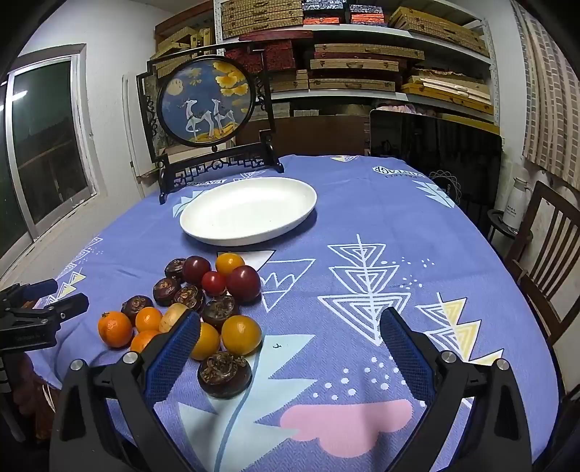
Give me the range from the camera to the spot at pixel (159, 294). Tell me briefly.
I'd estimate 0.238 m.
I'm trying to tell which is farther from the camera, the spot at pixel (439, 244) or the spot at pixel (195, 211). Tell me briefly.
The spot at pixel (195, 211) is further.
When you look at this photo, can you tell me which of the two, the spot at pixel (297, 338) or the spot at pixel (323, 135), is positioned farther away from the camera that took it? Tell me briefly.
I think the spot at pixel (323, 135).
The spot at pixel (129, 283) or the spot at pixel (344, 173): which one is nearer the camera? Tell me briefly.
The closer one is the spot at pixel (129, 283).
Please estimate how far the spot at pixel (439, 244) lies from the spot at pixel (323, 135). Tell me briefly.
1.163 m
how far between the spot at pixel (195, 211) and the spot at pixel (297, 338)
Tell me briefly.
I get 0.338 m.
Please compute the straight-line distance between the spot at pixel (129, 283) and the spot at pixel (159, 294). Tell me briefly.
Straight line: 0.100 m.
